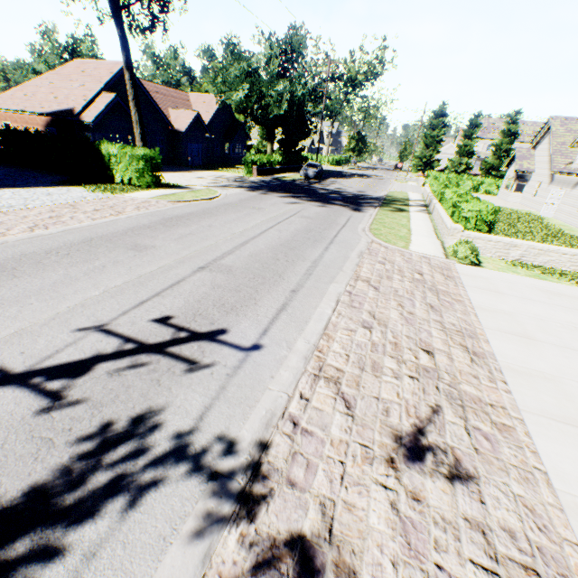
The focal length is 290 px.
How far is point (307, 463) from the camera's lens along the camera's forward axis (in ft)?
10.8

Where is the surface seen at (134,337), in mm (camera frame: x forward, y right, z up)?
(5023, -2692, -840)

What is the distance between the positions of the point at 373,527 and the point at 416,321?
14.6 ft

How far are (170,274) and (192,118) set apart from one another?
29273mm

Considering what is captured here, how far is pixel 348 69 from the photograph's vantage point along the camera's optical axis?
55312 mm

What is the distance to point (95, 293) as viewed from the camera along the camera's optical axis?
618cm

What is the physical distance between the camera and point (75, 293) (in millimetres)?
6094

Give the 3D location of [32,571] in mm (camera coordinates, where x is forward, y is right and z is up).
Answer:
(2320, -2063, -2266)

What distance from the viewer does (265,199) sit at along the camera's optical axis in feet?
60.0

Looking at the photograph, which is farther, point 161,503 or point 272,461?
point 272,461

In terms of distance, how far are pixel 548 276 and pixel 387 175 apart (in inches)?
1817

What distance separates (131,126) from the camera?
24328 millimetres

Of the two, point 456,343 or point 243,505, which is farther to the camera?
point 456,343

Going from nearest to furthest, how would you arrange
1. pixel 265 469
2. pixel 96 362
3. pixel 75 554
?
pixel 75 554 < pixel 265 469 < pixel 96 362

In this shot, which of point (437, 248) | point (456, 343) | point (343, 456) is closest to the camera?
point (343, 456)

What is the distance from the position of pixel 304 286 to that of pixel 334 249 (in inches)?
139

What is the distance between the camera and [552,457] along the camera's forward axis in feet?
12.3

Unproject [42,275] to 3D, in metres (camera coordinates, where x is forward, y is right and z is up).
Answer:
(6.66, -5.67, 0.32)

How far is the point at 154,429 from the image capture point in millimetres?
3520

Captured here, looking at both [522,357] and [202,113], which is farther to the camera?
[202,113]

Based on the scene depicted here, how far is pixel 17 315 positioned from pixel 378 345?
21.8ft

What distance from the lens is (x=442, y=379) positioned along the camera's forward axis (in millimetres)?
4801

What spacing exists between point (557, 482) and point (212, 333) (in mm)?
5186
